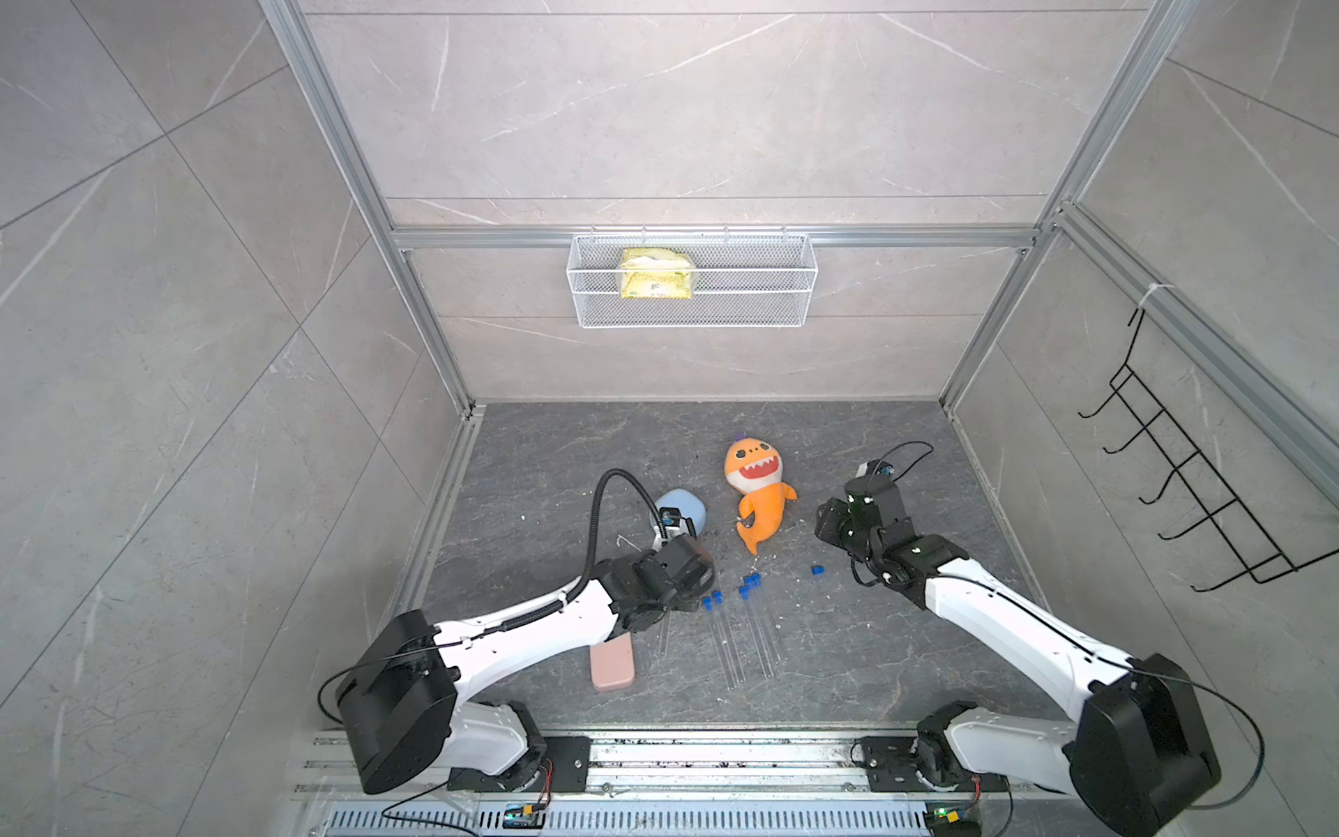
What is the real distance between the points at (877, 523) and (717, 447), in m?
0.533
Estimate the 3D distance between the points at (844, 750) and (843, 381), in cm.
79.0
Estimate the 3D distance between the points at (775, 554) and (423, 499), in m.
0.755
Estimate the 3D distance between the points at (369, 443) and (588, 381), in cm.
48.8
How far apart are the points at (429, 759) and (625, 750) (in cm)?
40.1
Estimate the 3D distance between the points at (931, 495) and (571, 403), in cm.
84.2
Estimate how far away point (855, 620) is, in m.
0.898
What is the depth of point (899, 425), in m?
1.196
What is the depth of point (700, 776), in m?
0.747
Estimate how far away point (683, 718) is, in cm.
79.8
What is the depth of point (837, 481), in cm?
109.1
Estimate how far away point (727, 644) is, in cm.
86.4
